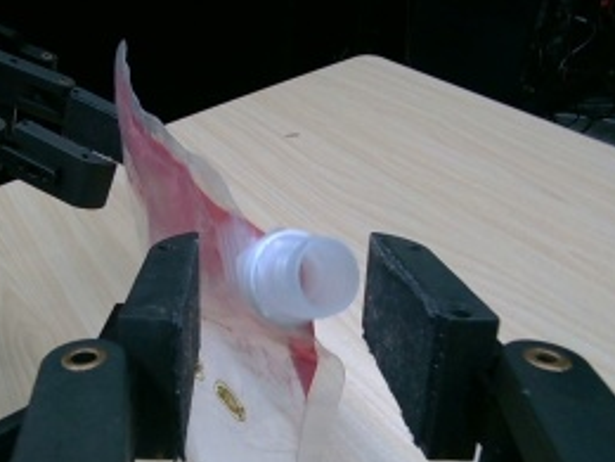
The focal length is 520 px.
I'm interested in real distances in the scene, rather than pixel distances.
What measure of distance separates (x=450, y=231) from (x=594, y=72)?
1678mm

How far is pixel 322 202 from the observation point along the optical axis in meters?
0.449

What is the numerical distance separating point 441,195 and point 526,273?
0.102 meters

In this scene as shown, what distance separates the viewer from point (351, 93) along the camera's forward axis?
605mm

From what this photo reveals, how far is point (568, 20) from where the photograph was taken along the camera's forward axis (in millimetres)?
1699

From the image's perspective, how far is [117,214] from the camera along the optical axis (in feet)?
1.411

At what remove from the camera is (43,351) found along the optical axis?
31.9 cm

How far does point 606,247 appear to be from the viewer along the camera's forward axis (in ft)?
1.354

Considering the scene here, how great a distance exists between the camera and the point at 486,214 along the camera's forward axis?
1.442ft

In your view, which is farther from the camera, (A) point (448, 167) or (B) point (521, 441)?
(A) point (448, 167)

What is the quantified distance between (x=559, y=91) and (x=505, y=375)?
6.134 ft

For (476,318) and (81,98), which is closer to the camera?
(476,318)

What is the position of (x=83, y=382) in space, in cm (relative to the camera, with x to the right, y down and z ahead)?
(-2.7, 1.9, 6.0)

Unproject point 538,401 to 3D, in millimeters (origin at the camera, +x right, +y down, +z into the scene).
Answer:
(27, 20, 64)

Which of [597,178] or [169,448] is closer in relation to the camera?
[169,448]

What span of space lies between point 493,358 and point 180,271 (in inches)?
1.95

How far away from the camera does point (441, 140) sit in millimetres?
527

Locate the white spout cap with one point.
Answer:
[299, 276]
